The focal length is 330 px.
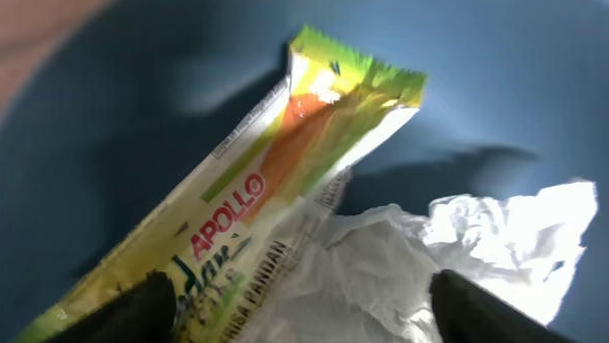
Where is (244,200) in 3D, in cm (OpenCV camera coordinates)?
(-1.8, 0.8, 9.7)

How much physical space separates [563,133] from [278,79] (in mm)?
91

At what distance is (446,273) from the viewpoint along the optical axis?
85 mm

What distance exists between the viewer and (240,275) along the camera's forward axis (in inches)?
3.68

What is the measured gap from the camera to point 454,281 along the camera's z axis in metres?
0.080

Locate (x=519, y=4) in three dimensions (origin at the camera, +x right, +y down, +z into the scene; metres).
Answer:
(0.056, -0.044, 0.086)

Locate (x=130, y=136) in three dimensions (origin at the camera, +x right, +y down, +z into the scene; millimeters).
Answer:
(-58, -12, 109)

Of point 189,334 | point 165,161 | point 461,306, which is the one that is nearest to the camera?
point 461,306

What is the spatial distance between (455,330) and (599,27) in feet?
0.262

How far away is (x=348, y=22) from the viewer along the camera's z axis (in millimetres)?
107

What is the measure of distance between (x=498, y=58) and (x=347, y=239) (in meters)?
0.070

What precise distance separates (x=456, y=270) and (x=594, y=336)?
0.144 feet

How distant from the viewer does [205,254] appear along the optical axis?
9.5 centimetres

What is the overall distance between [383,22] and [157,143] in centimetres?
8.6

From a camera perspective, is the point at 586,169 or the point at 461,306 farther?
the point at 586,169

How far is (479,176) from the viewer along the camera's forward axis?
115mm

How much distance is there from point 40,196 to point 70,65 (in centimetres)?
3.9

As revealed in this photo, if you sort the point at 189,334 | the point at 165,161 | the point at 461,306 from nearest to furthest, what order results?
the point at 461,306, the point at 189,334, the point at 165,161

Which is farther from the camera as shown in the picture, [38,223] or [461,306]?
[38,223]

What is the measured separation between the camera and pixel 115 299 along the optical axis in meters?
0.074

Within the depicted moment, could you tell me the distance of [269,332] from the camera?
10.0 cm

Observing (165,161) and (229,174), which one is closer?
(229,174)

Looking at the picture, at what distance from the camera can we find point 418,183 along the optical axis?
0.123 metres
